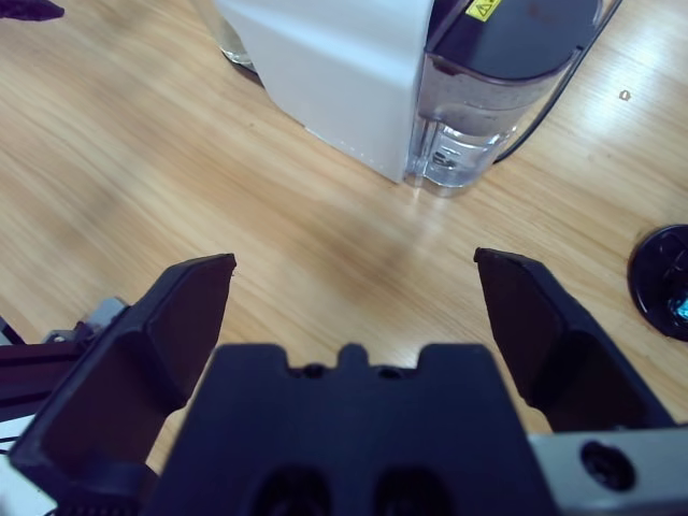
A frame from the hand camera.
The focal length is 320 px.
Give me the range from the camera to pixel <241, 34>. roughly 268 mm
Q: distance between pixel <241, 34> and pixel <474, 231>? roughly 275 mm
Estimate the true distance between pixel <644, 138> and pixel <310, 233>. roughly 357 mm
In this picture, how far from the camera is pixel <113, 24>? roughly 409 mm
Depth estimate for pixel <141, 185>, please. roughly 365 mm
